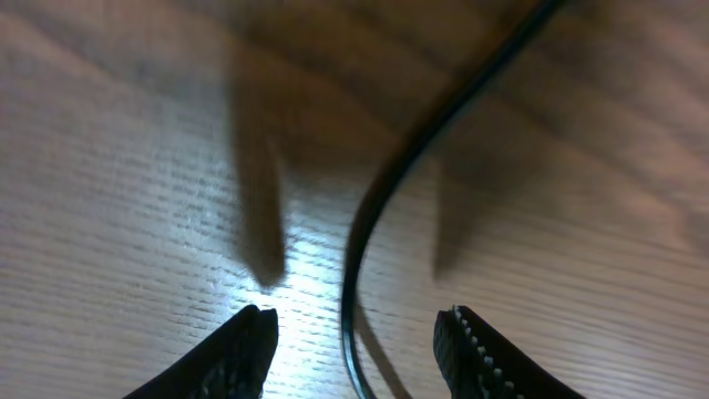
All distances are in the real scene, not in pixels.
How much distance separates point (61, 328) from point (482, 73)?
0.137 m

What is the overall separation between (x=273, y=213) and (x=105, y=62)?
5.0 centimetres

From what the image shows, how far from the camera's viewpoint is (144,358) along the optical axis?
111mm

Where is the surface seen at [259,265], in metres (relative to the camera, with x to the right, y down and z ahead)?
(-0.028, 0.019, 0.102)

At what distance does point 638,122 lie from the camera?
0.314 ft

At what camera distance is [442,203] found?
3.92 inches

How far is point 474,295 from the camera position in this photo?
0.114 metres

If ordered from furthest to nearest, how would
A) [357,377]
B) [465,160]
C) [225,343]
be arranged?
[357,377] → [465,160] → [225,343]

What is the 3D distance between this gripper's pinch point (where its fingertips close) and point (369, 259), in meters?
0.019

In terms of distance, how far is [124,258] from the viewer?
3.84 inches

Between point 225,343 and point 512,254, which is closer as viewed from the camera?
point 225,343

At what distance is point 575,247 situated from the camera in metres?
0.110

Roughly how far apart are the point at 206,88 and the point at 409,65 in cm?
4.7

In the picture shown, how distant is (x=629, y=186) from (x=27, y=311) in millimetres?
176

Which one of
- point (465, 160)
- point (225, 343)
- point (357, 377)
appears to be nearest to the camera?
point (225, 343)

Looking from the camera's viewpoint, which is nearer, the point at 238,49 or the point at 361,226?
the point at 238,49

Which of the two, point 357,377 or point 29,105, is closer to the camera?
point 29,105

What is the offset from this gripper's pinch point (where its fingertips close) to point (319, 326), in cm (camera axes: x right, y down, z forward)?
(-1.1, 0.6, 1.7)

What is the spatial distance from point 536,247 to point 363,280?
0.175 ft

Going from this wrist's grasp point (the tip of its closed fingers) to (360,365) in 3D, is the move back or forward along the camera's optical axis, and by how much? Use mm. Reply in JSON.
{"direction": "forward", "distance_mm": 26}

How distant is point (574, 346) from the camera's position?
0.418 ft

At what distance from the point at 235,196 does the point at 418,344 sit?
7.6 cm

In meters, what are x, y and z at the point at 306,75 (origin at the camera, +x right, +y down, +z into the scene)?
(-0.012, -0.029, 0.083)

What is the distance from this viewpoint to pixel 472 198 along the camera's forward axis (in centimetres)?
10.0

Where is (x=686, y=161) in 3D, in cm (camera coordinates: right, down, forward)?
(9.4, -1.1, 10.2)

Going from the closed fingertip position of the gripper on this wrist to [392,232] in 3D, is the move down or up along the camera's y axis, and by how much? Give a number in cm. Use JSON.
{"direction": "up", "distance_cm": 2.5}

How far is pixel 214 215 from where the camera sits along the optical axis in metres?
0.095
